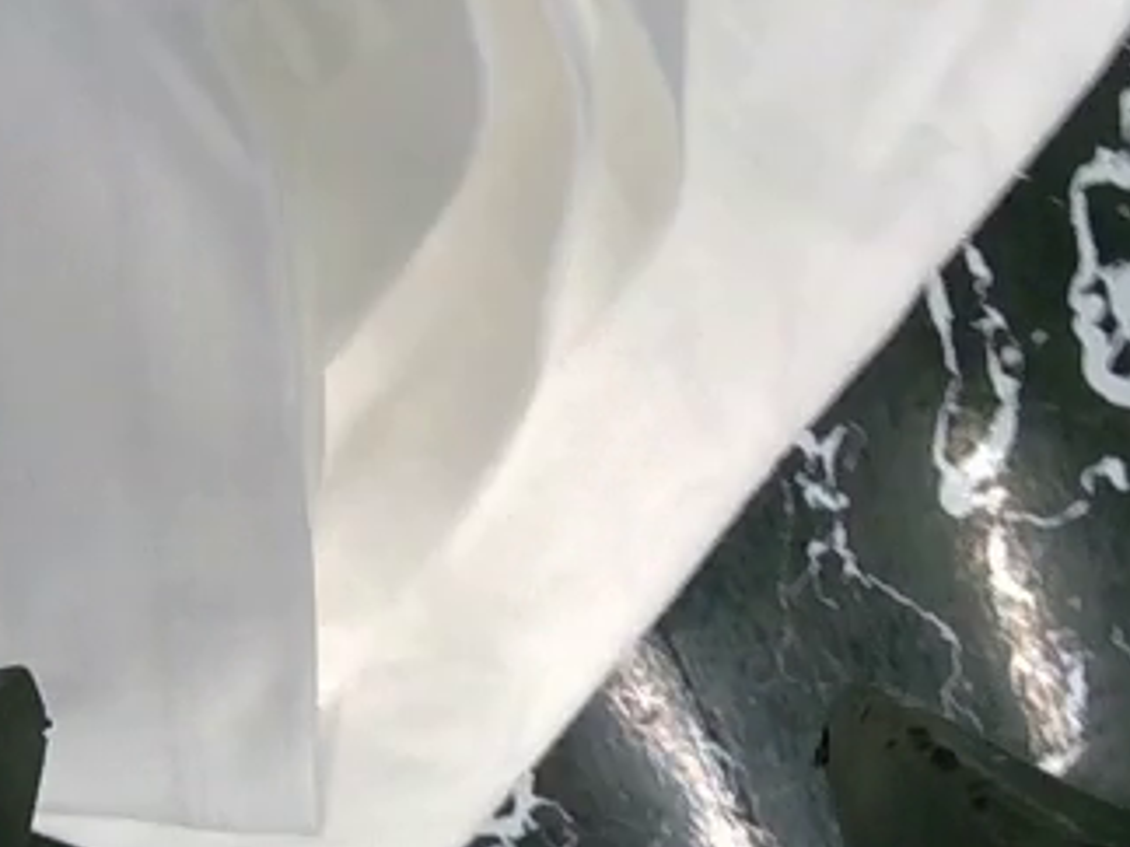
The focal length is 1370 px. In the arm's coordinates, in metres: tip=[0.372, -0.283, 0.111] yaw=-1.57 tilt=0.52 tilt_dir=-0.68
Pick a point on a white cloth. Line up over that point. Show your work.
White cloth: pixel (236, 250)
Spot straight below the gripper: (305, 482)
Gap right in the image ≈ -0.007 m
Gap up in the image ≈ 0.033 m
Image right, in the arm's axes = (cos(yaw), sin(yaw)) = (cos(-1.57), sin(-1.57)) = (0.001, -1.000)
Image up, in the arm's axes = (-sin(yaw), cos(yaw)) = (1.000, 0.001)
Move = gap right * image right + gap up * image up = -0.007 * (0.001, -1.000) + 0.033 * (1.000, 0.001) = (0.033, 0.007) m
Goal = tip + move = (0.372, -0.283) + (0.033, 0.007) = (0.405, -0.276) m
Distance to move = sqrt(0.033^2 + 0.007^2) = 0.034 m
Lined up before the move (within 0.02 m)? 0.034 >= 0.02, so no
